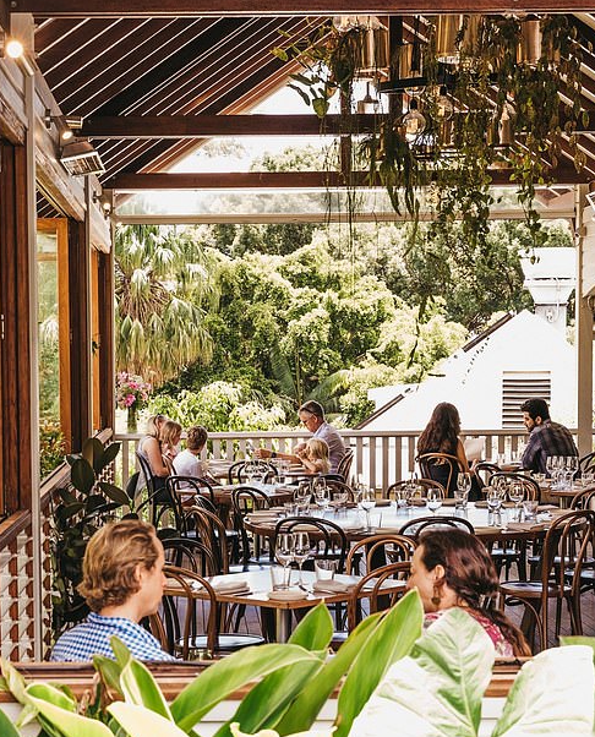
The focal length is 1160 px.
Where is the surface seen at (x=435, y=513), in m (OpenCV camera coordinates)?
(0.80, 0.84, 6.71)

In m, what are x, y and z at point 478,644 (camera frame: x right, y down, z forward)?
(0.28, 0.43, 1.82)

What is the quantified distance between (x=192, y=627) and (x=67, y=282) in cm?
443

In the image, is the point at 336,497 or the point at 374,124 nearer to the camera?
the point at 374,124

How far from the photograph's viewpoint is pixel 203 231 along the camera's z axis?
70.0ft

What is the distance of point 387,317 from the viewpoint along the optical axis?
2102cm

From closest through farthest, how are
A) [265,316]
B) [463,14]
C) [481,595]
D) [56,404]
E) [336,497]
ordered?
1. [481,595]
2. [463,14]
3. [336,497]
4. [56,404]
5. [265,316]

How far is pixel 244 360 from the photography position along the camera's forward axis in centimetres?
2115

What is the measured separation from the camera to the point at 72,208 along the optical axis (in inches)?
332

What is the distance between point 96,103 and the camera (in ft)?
28.7

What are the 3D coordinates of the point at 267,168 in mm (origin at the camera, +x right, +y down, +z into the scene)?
(-567, -3783, 21898)

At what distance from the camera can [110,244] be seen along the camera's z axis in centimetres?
1175

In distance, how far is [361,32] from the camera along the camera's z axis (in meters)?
5.60

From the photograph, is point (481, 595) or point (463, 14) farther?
point (463, 14)

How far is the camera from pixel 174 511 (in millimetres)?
8355

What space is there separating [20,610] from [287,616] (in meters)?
1.27

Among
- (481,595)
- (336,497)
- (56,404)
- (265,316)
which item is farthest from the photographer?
(265,316)

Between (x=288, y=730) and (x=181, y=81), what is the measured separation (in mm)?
8305

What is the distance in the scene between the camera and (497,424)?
70.5ft

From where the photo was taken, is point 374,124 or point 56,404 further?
point 56,404

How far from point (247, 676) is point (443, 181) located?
4.08 metres

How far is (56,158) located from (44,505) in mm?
2077

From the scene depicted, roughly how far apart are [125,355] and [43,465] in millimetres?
11362
